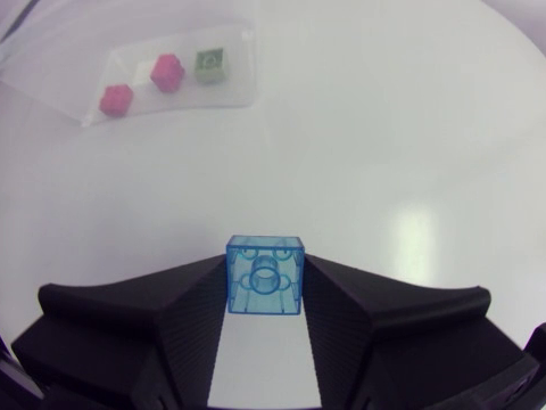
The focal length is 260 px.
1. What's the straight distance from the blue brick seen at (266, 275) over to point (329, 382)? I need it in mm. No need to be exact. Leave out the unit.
48
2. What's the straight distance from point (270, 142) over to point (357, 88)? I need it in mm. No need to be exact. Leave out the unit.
113
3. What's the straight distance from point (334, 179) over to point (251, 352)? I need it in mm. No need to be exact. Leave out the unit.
171
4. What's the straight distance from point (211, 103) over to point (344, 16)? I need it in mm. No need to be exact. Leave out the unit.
214
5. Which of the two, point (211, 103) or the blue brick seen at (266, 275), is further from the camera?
point (211, 103)
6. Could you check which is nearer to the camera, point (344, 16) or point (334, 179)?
point (334, 179)
